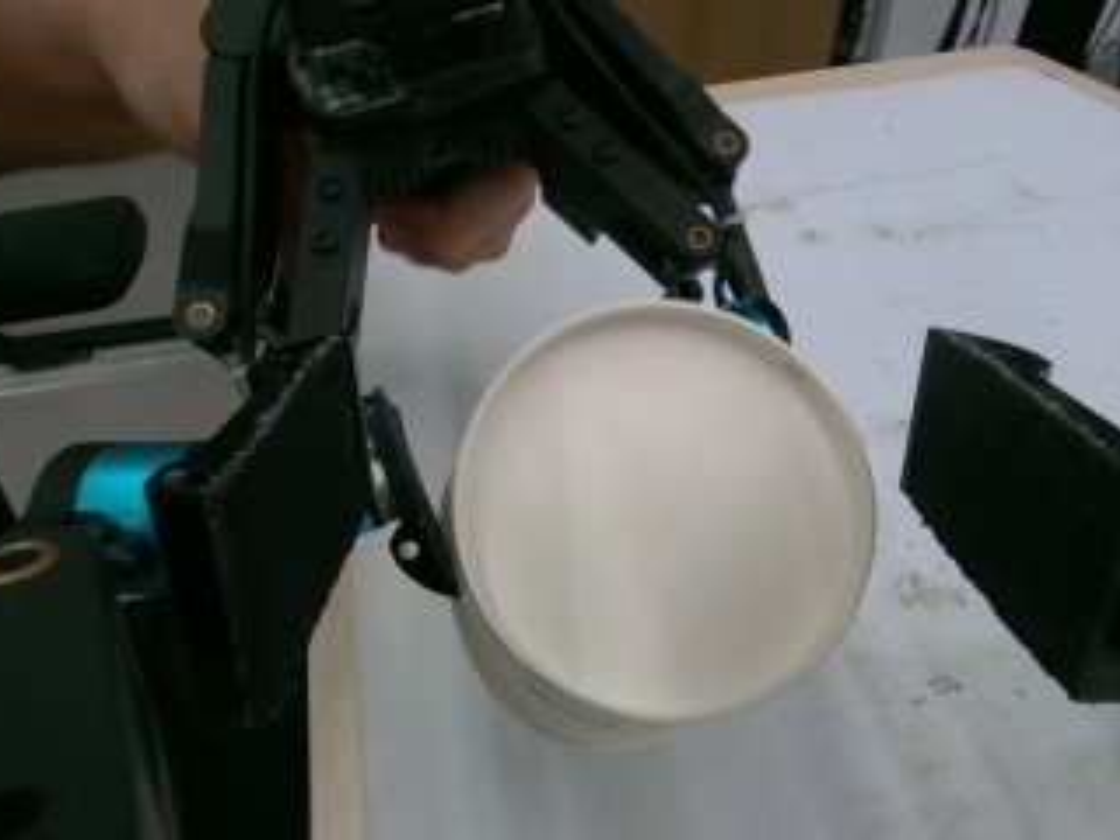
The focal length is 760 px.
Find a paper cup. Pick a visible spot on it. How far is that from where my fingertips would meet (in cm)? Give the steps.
Where the fingertips would meet: at (637, 477), depth ≈ 11.2 cm
Paper cup: at (663, 509), depth ≈ 9.6 cm
Ahead = object depth - fingertip depth = 9.6 - 11.2 = -1.6 cm
Right of the fingertips ≈ 0.2 cm
Down from the fingertips ≈ 0.3 cm
Straight-line distance = sqrt(ahead^2 + right^2 + down^2) = sqrt((-1.6)^2 + 0.2^2 + 0.3^2) = 1.6 cm
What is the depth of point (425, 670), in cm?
22.5
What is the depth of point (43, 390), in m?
1.317
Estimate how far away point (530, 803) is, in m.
0.197
